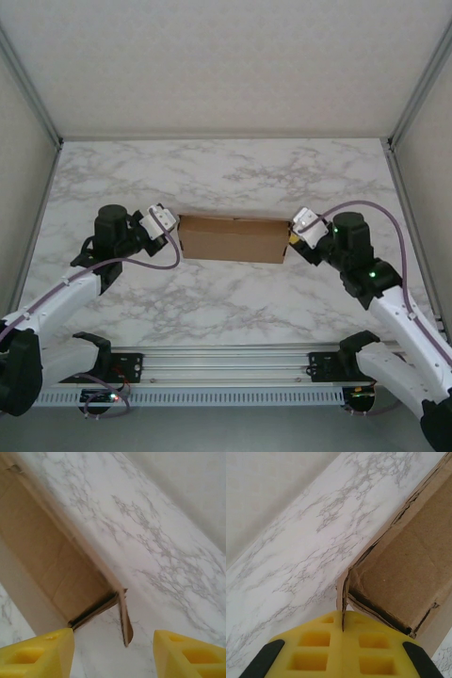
Q1. What distance separates pixel column 299, row 491 from the camera?
A1. 54.4 cm

Q2. distance the paper box located at column 418, row 560 and pixel column 235, row 639
A2. 35.2 cm

Q3. How much distance separates the camera from the paper box located at column 418, row 560?
A3. 9.4 cm

Q4. How do pixel column 366, row 536 and pixel column 245, row 460 compare, which is closer to the camera?
A4. pixel column 366, row 536

Q5. What distance separates pixel column 300, row 607 from the camera?
A5. 31.3 cm

Q6. Estimate the distance between the camera and pixel column 369, row 514.
A6. 37.2 cm

Q7. How far would I have to move to get from pixel column 245, row 511 to pixel column 245, row 460 in a straight line?
A7. 11.6 cm

